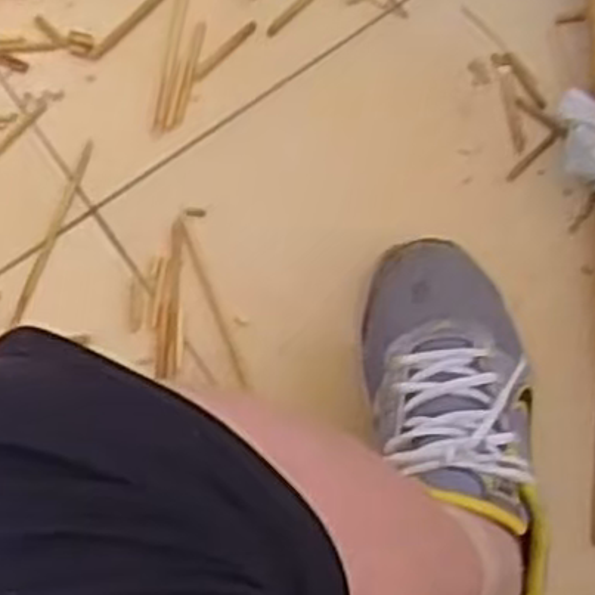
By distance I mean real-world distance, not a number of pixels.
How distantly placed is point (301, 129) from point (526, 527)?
10.57 inches

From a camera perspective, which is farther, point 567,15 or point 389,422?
point 567,15

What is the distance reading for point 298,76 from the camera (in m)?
0.650

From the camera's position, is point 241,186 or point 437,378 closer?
point 437,378

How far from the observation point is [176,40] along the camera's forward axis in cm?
65.1

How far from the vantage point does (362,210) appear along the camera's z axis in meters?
0.643

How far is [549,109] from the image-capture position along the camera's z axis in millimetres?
642

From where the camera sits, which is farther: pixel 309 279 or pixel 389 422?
pixel 309 279

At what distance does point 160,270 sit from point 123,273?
2.2 centimetres

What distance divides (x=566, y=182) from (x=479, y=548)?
26.0 cm

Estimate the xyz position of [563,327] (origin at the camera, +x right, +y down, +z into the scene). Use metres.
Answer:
(0.161, 0.018, 0.643)

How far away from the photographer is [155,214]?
645 millimetres

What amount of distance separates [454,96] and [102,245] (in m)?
0.229

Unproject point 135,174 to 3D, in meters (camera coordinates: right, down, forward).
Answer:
(-0.096, -0.073, 0.647)

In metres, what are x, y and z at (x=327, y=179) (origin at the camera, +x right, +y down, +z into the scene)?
(0.018, -0.071, 0.644)

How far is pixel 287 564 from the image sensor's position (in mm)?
258

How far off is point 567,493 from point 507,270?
0.142 metres

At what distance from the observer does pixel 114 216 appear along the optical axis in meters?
0.644

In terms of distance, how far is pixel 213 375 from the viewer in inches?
24.99

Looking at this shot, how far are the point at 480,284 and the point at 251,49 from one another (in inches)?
7.76

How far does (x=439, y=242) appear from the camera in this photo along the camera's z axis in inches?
24.48
